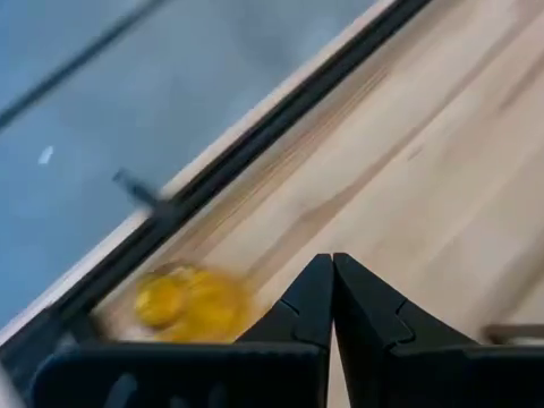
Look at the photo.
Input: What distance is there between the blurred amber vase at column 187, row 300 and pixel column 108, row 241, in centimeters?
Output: approximately 14.9 centimeters
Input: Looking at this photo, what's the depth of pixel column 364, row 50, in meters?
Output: approximately 0.370 meters
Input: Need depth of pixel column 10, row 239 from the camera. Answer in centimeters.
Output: approximately 142.8 centimeters
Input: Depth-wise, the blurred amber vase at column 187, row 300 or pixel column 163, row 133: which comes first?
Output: the blurred amber vase at column 187, row 300
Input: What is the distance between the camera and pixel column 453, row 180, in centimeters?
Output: approximately 32.2 centimeters
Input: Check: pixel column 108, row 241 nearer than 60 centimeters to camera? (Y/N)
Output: Y
